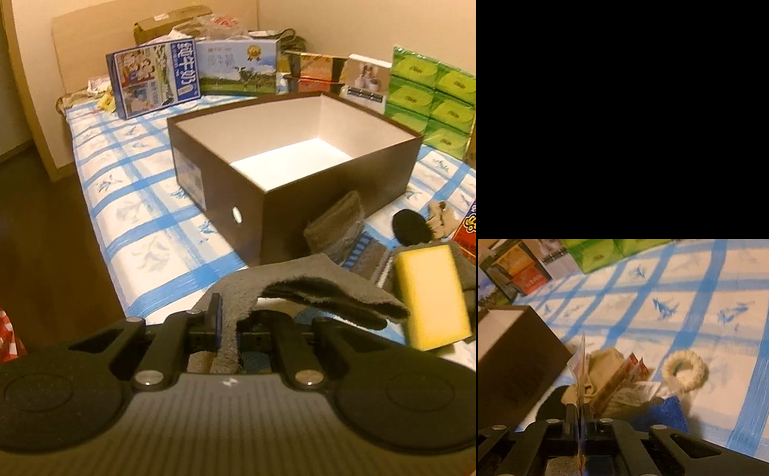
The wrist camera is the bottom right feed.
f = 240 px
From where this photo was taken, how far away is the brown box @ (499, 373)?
315 millimeters
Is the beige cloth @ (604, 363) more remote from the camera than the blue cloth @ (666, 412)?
yes
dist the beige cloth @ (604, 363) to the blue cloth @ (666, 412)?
149 millimeters
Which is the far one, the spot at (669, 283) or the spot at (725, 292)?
the spot at (669, 283)
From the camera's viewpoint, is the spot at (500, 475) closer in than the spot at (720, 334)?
yes
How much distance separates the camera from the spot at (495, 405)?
318 millimeters
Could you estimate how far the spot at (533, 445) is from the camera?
74 millimeters
